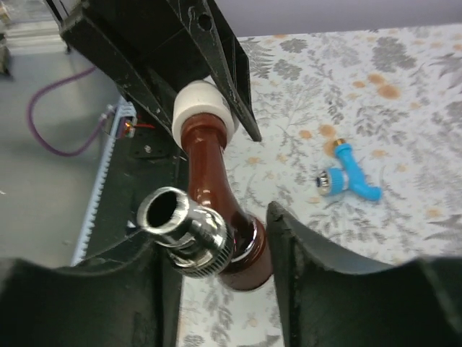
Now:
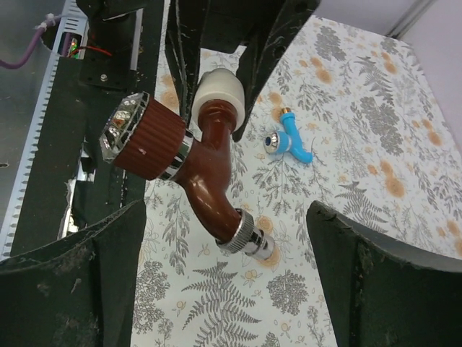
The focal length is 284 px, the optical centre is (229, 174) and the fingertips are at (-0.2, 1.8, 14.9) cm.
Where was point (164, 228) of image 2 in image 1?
[205, 295]
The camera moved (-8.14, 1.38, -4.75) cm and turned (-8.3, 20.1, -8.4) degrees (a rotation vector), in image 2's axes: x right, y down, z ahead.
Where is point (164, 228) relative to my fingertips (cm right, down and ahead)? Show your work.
In image 1: (205, 295)
Lens distortion: small
With the camera's turn undone = (205, 295) rotated by (8.3, -20.1, 8.4) degrees = (85, 246)
Shift in x = 85 - 164 = -79 px
Pixels from centre = 85 - 229 = -144 px
Depth = (focal length * move right - pixels from centre * move ahead) / shift = (284 * (-8.14) - (-144) * (-4.75)) / (-79) = (-2311.76 - 684) / (-79) = -2995.76 / (-79) = 37.9 cm
Right of the camera: about -8.8 cm
Down from the camera: about 7.1 cm
Offset = (right, down, depth) - fingertips = (-8.8, 7.1, 37.9) - (-0.2, 1.8, 14.9) = (-8.6, 5.3, 23.0) cm
Would the fingertips close on that exact spot? no
